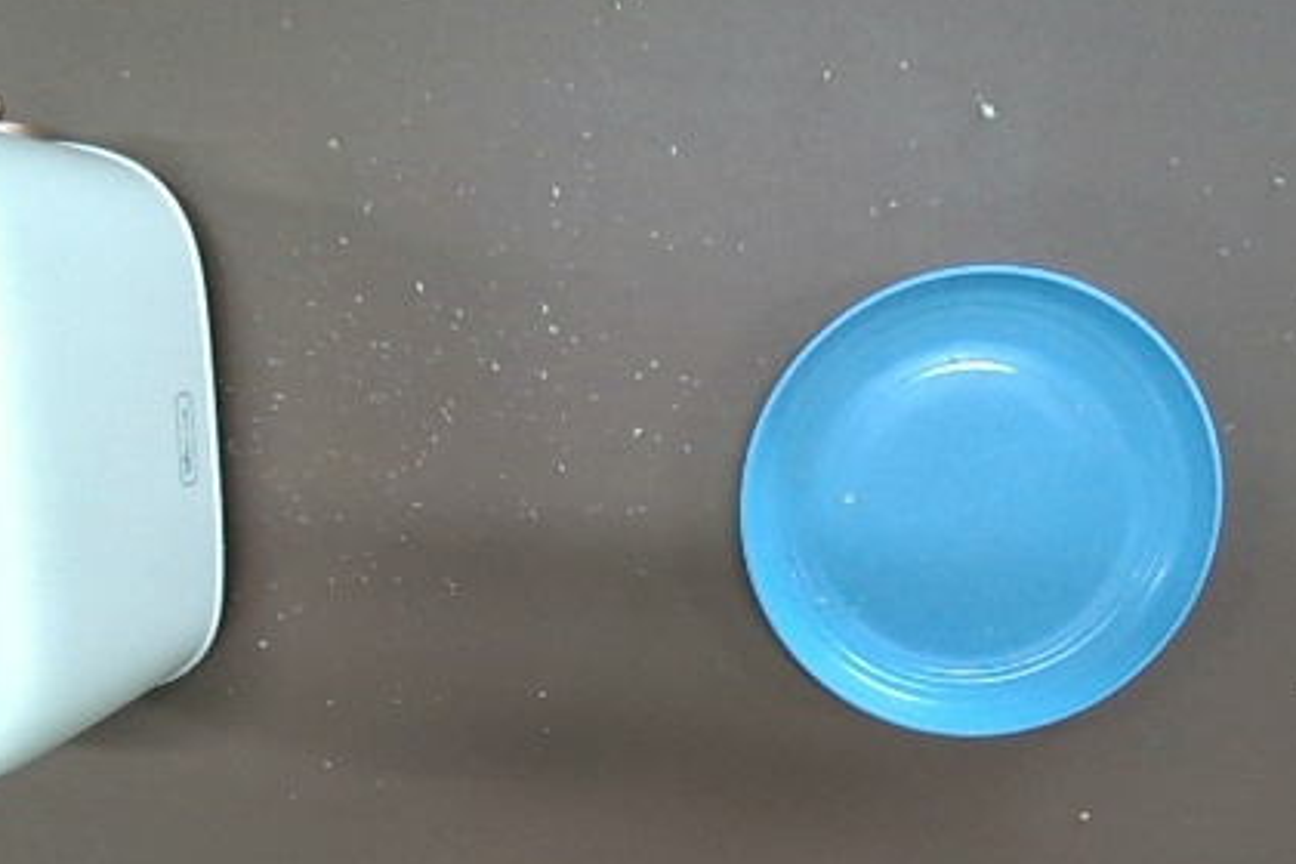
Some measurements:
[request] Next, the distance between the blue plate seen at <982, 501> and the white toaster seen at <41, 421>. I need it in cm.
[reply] Roughly 36.0 centimetres
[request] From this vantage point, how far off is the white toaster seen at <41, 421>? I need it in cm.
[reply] Roughly 38.5 centimetres
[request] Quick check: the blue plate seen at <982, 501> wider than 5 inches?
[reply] Yes
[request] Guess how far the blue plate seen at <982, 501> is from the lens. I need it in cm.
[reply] Roughly 51.2 centimetres
